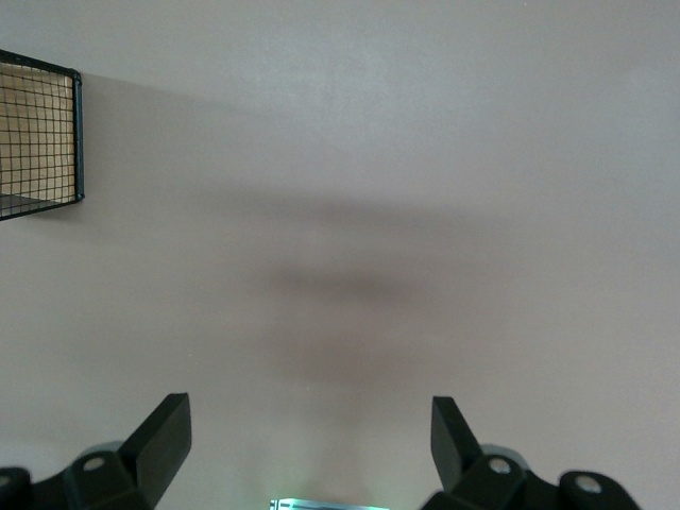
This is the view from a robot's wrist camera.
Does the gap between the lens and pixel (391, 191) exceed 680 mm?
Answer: no
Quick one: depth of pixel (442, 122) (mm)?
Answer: 502
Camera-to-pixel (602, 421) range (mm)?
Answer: 623
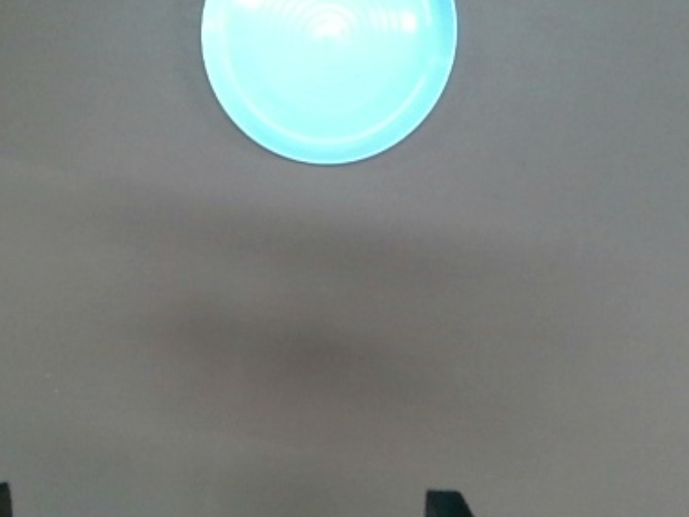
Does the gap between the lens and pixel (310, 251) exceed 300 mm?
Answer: yes
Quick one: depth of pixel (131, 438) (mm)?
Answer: 598
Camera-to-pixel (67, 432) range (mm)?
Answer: 594
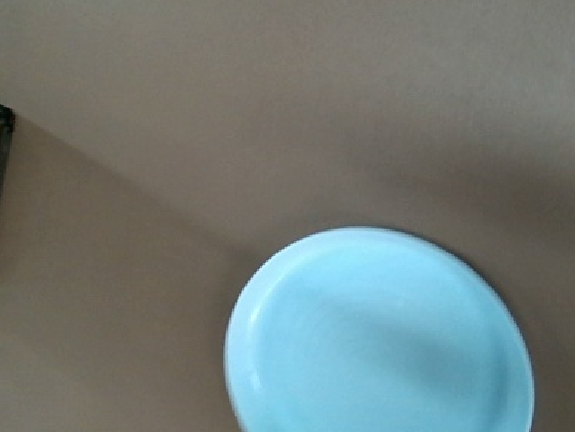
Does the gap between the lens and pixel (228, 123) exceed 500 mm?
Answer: no
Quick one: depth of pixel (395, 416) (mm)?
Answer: 342
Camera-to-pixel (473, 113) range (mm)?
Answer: 306
